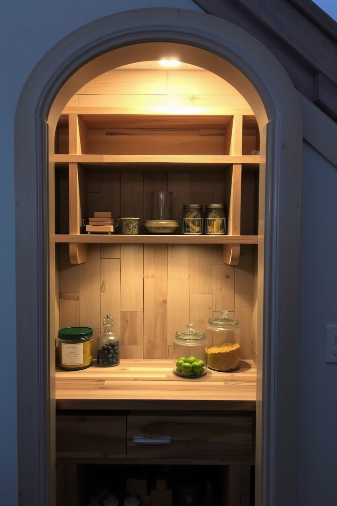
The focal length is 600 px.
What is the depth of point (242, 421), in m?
2.089
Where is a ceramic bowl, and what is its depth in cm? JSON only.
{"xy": [161, 226], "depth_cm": 230.4}
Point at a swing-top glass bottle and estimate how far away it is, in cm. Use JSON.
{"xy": [108, 345], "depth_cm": 238.4}
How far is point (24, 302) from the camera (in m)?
1.668
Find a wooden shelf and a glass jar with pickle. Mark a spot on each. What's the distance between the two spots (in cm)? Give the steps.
Wooden shelf: at (153, 238), depth ≈ 224.6 cm
Glass jar with pickle: at (215, 219), depth ≈ 231.1 cm
Difference in the image plane ≈ 24.9 cm
Depth difference = 231.1 − 224.6 = 6.5 cm
Distance = √(difference in the image plane² + depth difference²) = √(24.9² + 6.5²) = 25.7 cm
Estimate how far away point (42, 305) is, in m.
1.668
